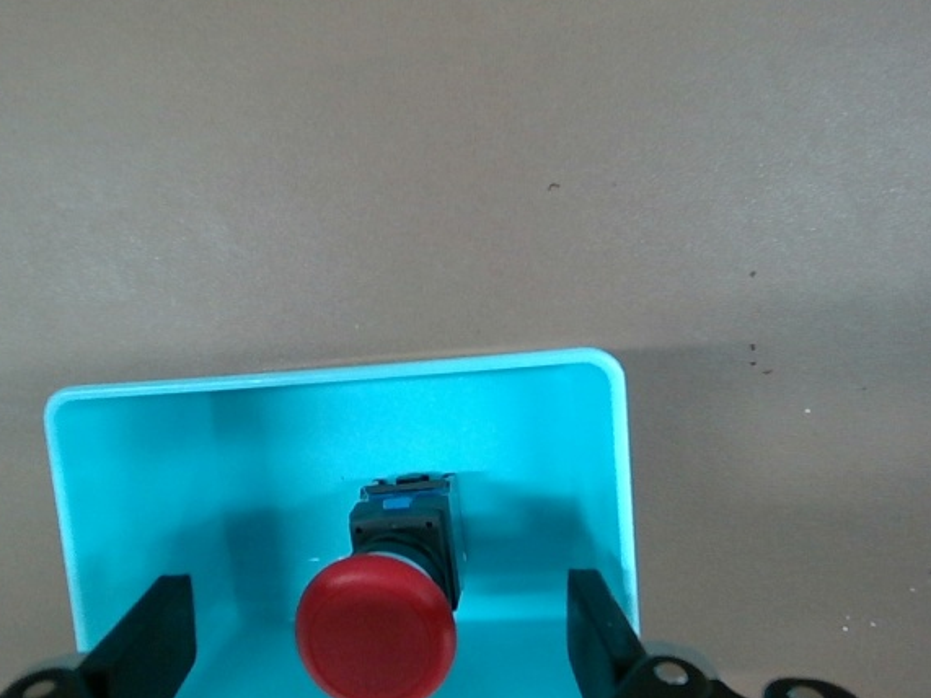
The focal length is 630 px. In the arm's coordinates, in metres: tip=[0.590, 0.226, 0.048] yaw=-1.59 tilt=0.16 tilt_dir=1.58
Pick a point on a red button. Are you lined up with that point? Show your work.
Red button: at (374, 618)
Where the gripper would land: (384, 586)
Error right in the picture ≈ 0.004 m
Error up in the picture ≈ 0.005 m (as if seen from straight overhead; perspective puts the point's pixel below the landing spot)
Picture right, in the arm's axes = (cos(yaw), sin(yaw)) = (cos(-1.59), sin(-1.59)) = (-0.019, -1.000)
Picture up, in the arm's axes = (-sin(yaw), cos(yaw)) = (1.000, -0.019)
Move = error right × picture right + error up × picture up = 0.004 × (-0.019, -1.000) + 0.005 × (1.000, -0.019) = (0.005, -0.004) m
New position = tip + move = (0.590, 0.226) + (0.005, -0.004) = (0.595, 0.222) m
Length of the move = √(0.005² + (-0.004)²) = 0.006 m
Lined up (within 0.02 m)? 0.006 < 0.02, so yes
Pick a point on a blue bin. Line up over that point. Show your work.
Blue bin: at (225, 480)
Where the gripper would land: (384, 586)
Error right in the picture ≈ -0.067 m
Error up in the picture ≈ 0.012 m
Picture right, in the arm's axes = (cos(yaw), sin(yaw)) = (cos(-1.59), sin(-1.59)) = (-0.019, -1.000)
Picture up, in the arm's axes = (-sin(yaw), cos(yaw)) = (1.000, -0.019)
Move = error right × picture right + error up × picture up = -0.067 × (-0.019, -1.000) + 0.012 × (1.000, -0.019) = (0.013, 0.067) m
New position = tip + move = (0.590, 0.226) + (0.013, 0.067) = (0.603, 0.293) m
Length of the move = √(0.013² + 0.067²) = 0.068 m
Lined up before the move (within 0.02 m)? 0.068 ≥ 0.02, so no
